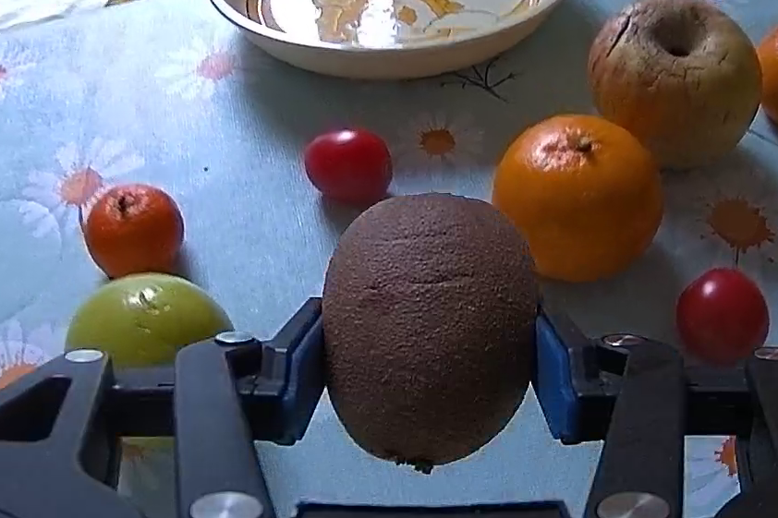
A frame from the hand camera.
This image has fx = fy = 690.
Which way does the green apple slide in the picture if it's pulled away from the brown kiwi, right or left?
left
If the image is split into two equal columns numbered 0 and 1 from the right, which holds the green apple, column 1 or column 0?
column 1
